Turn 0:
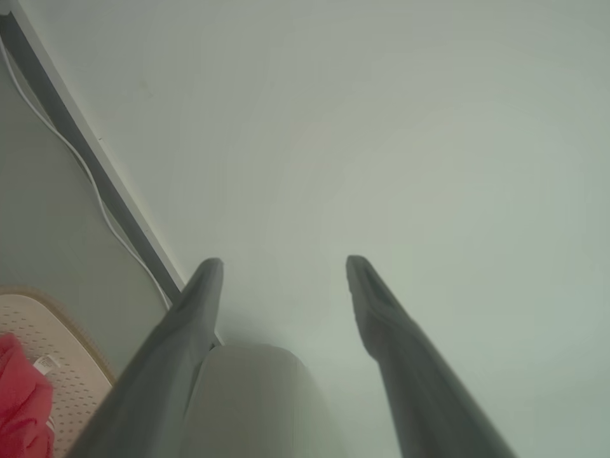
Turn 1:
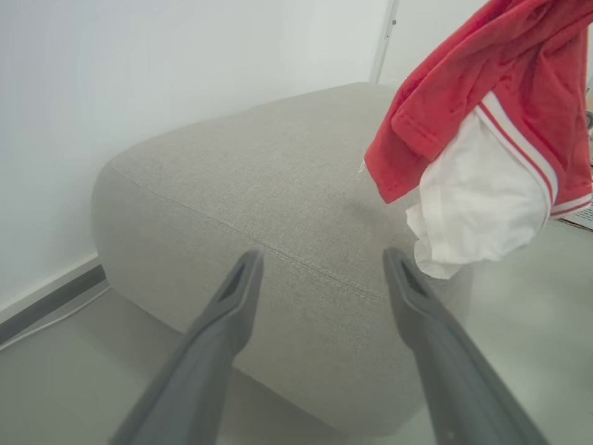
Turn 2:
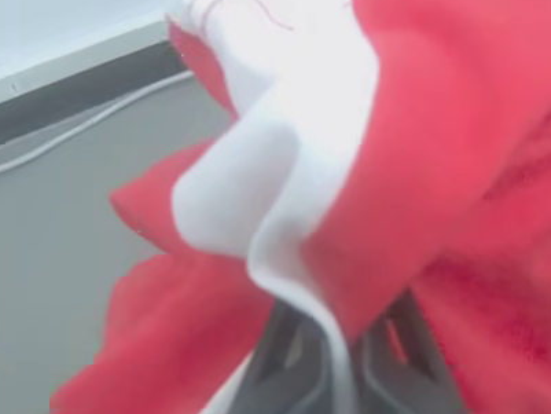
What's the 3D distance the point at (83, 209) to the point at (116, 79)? roughly 13.8cm
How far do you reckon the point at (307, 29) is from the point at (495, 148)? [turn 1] roughly 87.3cm
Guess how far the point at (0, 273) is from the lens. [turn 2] roughly 53.1cm
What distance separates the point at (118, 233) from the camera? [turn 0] roughly 65.9cm
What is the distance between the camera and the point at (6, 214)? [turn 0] roughly 43.5cm
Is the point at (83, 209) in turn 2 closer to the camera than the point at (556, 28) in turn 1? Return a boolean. false
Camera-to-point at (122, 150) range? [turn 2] roughly 59.3cm
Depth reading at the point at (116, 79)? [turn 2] roughly 63.1cm
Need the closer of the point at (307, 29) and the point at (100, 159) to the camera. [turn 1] the point at (100, 159)
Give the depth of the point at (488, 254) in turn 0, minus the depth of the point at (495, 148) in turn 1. 42.3cm
